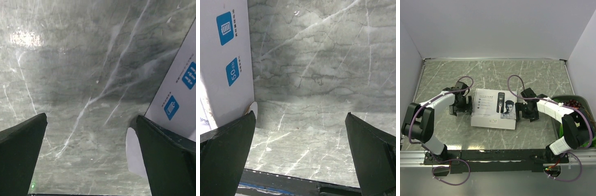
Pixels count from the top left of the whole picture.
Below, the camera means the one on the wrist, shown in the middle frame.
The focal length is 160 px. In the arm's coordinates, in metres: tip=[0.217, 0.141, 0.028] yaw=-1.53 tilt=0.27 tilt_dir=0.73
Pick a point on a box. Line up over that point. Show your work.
Box: pixel (217, 61)
Where the gripper would land: (303, 103)
Error right in the picture ~ -0.043 m
Error up in the picture ~ 0.064 m
Picture right, in the arm's axes = (cos(yaw), sin(yaw)) = (cos(-1.53), sin(-1.53)) = (0.041, -0.999)
Picture up, in the arm's axes = (-sin(yaw), cos(yaw)) = (0.999, 0.041)
Move = error right * picture right + error up * picture up = -0.043 * (0.041, -0.999) + 0.064 * (0.999, 0.041) = (0.062, 0.046) m
Goal = tip + move = (0.217, 0.141) + (0.062, 0.046) = (0.279, 0.187) m
Length of the move = sqrt(0.062**2 + 0.046**2) = 0.077 m
Lined up already (within 0.02 m)? 0.077 >= 0.02, so no
